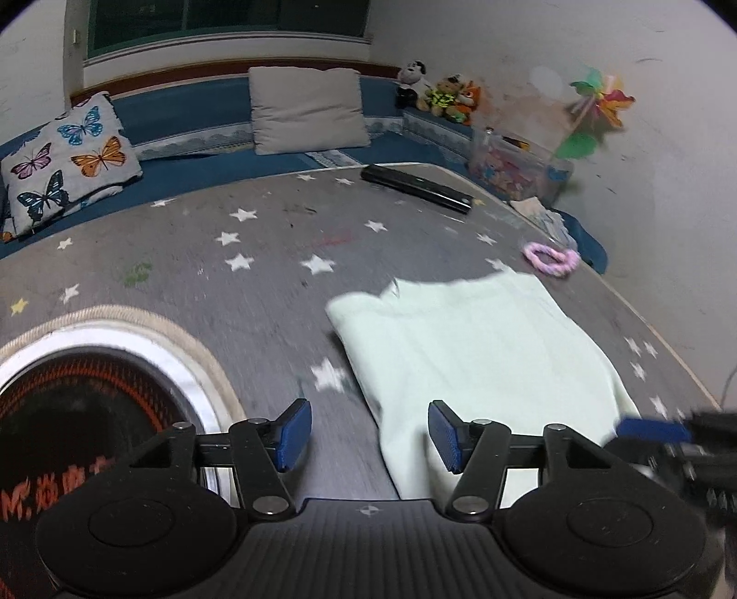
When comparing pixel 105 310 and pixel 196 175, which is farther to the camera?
pixel 196 175

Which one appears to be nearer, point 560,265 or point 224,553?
point 224,553

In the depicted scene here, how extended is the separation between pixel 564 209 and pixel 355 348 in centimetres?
157.6

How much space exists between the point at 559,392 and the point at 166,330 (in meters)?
0.287

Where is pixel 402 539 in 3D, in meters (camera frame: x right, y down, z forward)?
(0.005, 0.036, 0.049)

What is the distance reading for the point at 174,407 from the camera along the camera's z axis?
190mm

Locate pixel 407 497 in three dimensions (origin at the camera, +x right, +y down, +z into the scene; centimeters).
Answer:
(1.7, 9.0, 16.4)

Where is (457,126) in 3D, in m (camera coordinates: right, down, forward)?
(0.424, -1.012, 1.514)

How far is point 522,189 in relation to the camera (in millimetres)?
1272

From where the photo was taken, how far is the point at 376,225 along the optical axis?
1.240 feet

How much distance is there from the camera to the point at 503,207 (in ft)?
1.612

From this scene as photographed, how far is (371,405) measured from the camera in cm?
20.2

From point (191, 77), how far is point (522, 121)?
176.5 centimetres

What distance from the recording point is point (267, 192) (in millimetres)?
402

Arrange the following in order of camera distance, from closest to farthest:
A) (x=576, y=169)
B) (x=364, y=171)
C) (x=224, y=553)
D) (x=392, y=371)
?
(x=224, y=553), (x=392, y=371), (x=364, y=171), (x=576, y=169)

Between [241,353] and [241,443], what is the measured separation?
0.485 feet

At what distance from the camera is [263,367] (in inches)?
8.68

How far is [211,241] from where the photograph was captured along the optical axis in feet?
1.025

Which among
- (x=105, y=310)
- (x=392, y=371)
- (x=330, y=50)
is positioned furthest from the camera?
(x=330, y=50)

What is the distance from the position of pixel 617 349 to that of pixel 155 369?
419 millimetres

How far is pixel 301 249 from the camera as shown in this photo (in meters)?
0.322

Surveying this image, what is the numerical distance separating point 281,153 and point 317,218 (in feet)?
4.314

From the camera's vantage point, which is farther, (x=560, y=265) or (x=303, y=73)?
(x=303, y=73)
